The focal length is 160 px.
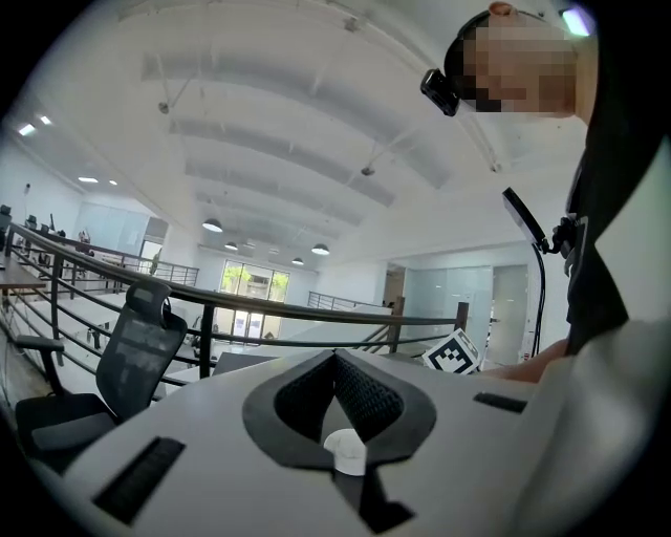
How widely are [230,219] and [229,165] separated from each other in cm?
209.2

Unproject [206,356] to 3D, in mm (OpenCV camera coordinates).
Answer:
(-648, 441, 609)

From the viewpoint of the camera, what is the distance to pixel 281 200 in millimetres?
3427

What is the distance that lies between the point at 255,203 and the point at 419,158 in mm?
3662

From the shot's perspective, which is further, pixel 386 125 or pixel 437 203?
pixel 437 203

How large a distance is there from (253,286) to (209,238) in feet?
6.99

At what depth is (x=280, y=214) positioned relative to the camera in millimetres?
3956

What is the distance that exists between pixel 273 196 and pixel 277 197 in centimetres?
9.3

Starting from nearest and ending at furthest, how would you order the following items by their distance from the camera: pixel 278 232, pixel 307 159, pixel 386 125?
pixel 386 125 < pixel 307 159 < pixel 278 232

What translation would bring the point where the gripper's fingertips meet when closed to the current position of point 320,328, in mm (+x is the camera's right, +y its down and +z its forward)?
(-226, 853, 2189)

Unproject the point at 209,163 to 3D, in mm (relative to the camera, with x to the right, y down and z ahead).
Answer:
(-2399, -2025, 2221)

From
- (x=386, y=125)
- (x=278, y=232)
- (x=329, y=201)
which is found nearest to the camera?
(x=386, y=125)

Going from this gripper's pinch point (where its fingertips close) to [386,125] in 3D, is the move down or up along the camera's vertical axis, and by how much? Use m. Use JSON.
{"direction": "up", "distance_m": 1.812}

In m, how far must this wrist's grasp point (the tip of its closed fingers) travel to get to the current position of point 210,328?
0.85

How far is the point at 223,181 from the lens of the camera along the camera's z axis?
268.3 centimetres

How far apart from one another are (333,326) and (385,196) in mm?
2636

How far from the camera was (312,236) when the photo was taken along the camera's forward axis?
482.0 cm

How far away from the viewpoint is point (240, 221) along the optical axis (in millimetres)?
4205

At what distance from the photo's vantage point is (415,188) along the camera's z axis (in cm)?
258.0

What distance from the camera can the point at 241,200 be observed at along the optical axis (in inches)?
135.83

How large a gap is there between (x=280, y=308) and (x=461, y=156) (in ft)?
9.46

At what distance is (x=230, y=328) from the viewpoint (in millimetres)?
4737

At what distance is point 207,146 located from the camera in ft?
6.03

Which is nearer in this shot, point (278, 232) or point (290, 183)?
point (290, 183)

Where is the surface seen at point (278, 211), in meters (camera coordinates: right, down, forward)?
(-1.459, -1.490, 3.848)

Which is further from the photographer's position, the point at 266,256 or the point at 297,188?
the point at 266,256

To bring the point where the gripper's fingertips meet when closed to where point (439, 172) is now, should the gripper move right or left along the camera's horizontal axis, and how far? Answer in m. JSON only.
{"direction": "right", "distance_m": 1.658}
